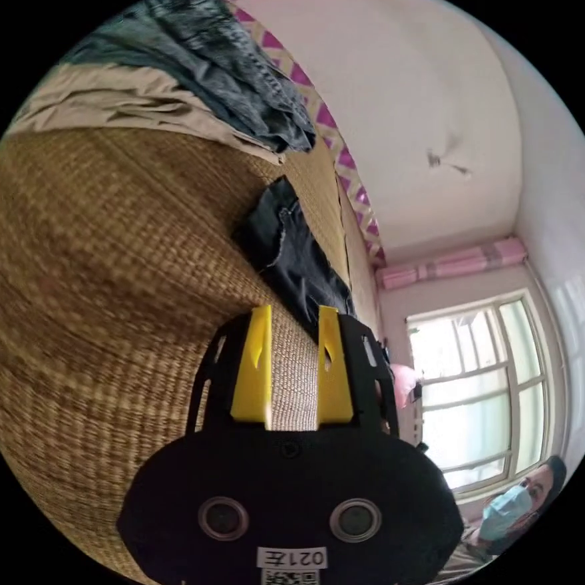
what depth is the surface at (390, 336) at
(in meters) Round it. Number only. 2.56
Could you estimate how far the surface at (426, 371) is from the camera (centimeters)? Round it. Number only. 219
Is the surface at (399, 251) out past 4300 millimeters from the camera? No.
